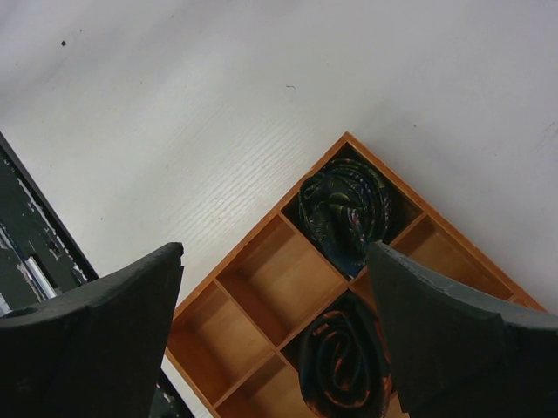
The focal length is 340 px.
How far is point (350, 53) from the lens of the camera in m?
0.325

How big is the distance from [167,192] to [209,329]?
0.154 m

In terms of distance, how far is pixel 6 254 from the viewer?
0.428 m

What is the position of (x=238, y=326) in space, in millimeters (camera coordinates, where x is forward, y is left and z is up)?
(342, 41, -118)

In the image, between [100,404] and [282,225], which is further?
[282,225]

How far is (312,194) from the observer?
263 millimetres

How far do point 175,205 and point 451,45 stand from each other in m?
0.310

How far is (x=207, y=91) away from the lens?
365 mm

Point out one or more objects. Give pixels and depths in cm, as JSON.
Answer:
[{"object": "wooden tray", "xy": [261, 223], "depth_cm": 29.2}]

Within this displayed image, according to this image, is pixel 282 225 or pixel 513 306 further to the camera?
pixel 282 225

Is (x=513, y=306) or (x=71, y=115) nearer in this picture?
(x=513, y=306)

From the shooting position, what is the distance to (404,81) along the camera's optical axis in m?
0.311

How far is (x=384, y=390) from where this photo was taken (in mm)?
233

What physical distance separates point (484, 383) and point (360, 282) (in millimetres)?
209

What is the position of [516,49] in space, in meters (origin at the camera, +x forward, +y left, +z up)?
(0.287, -0.202, 0.137)

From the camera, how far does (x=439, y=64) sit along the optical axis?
11.93 inches

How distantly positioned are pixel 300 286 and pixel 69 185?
307 millimetres

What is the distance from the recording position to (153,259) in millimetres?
116
